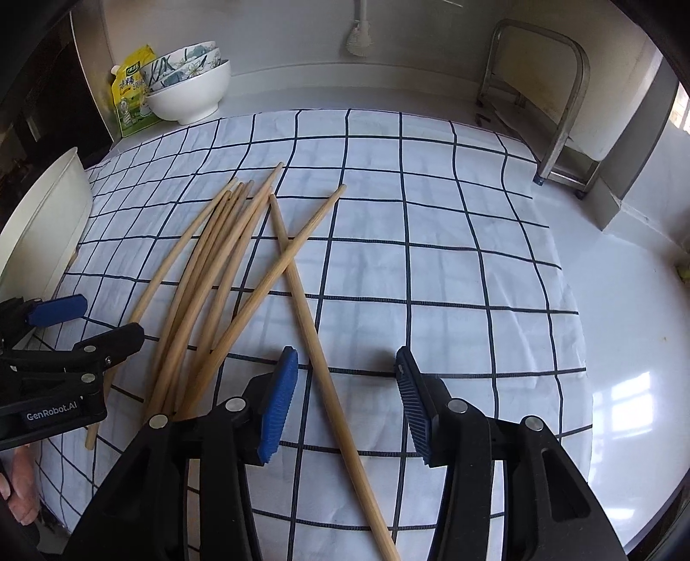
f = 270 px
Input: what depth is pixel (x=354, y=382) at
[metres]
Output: Roughly 0.120 m
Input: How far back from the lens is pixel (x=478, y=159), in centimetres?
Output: Roughly 18.7 cm
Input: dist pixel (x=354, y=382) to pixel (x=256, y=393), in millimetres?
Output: Roughly 51 mm
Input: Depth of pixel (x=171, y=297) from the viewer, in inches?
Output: Roughly 5.6 in
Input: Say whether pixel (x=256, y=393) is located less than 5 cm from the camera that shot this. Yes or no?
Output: No
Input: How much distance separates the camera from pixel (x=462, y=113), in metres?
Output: Roughly 0.277 m
